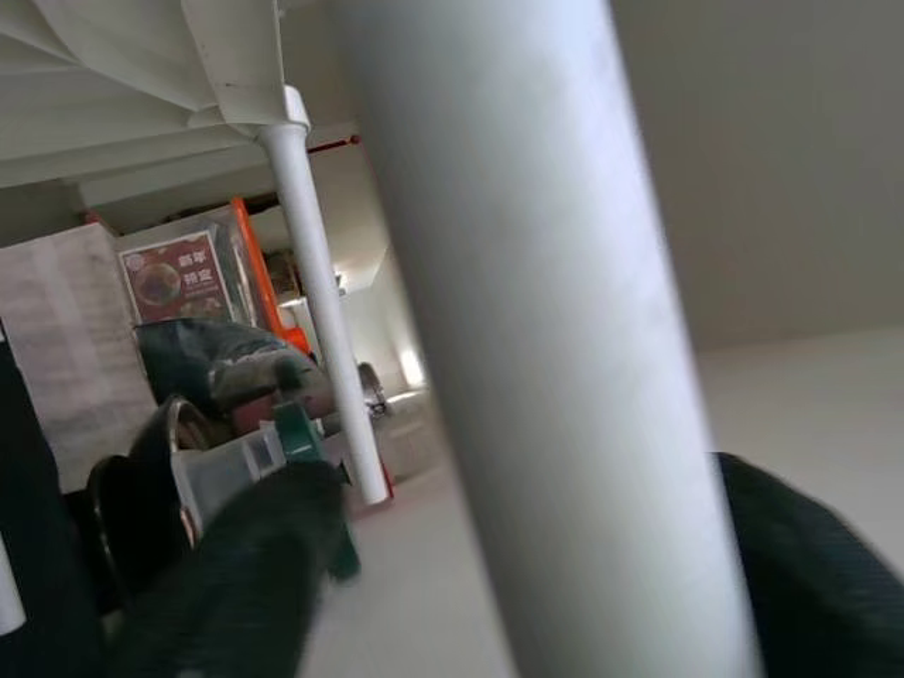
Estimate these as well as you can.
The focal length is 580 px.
**With focus locked on the red poster, does the white tube sit behind the focus or in front of the focus?**
in front of the focus

**If the arm drove the camera straight at either of the white tube or the red poster at the same speed, which would leave more time to stop before impact?**
the red poster

**If each half of the frame held a separate inventory, which half's inventory, left or right, would be missing the red poster?**
right

**Suppose a straight sweep across the picture passes the red poster and then the white tube. Does it end on the right or left side?**
right

